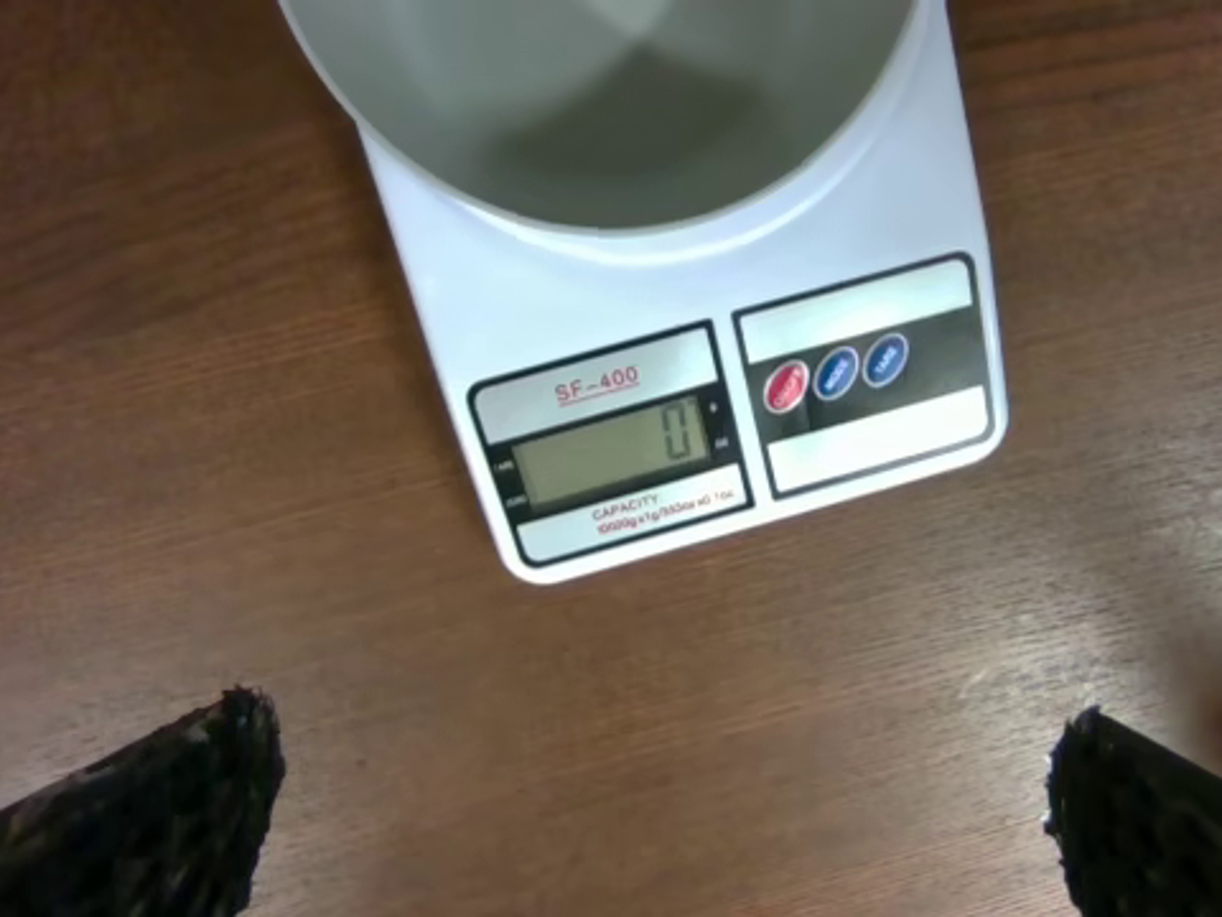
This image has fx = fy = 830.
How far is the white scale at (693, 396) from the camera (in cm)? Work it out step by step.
Physical size ~ 15.1 cm
Edges: (437, 363), (985, 234)
Apparent size = sqrt((985 - 437)**2 + (363 - 234)**2) = 563 px
Distance = focal length * physical size / apparent size = 830 * 15.1 / 563 = 22.3 cm
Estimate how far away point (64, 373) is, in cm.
22.8
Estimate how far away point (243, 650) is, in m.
0.247
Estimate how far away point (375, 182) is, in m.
0.228
